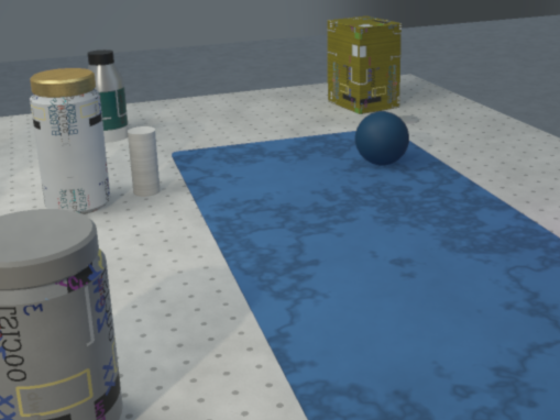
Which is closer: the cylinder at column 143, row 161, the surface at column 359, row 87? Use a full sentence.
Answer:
Depth-wise, of the cylinder at column 143, row 161 and the surface at column 359, row 87, the nearer is the cylinder at column 143, row 161.
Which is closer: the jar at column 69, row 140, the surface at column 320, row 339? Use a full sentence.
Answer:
Depth-wise, of the jar at column 69, row 140 and the surface at column 320, row 339, the nearer is the surface at column 320, row 339.
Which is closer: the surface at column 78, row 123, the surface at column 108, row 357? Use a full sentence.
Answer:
Depth-wise, of the surface at column 78, row 123 and the surface at column 108, row 357, the nearer is the surface at column 108, row 357.
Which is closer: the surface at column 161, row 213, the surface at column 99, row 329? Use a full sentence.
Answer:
Depth-wise, of the surface at column 161, row 213 and the surface at column 99, row 329, the nearer is the surface at column 99, row 329.
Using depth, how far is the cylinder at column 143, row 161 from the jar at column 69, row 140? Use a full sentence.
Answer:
The 3D distance between the cylinder at column 143, row 161 and the jar at column 69, row 140 comes to 82 mm.
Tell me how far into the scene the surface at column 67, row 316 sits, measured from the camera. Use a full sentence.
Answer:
The camera sees the surface at column 67, row 316 at a depth of 381 mm.
